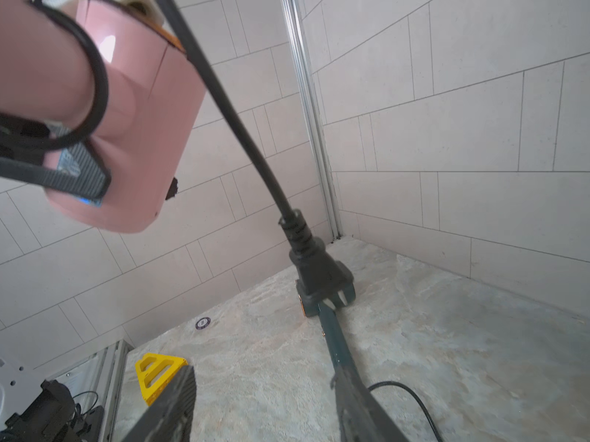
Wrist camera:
the point at (52, 300) depth estimate (mm): 542
line length the point at (505, 17) to the point at (92, 121) (mm): 519
est. distance the point at (532, 321) to the point at (52, 300) (mm): 982
the point at (156, 303) vs the point at (443, 36) closest: point at (443, 36)
nearer the camera, the point at (8, 250) or the point at (505, 17): point at (505, 17)
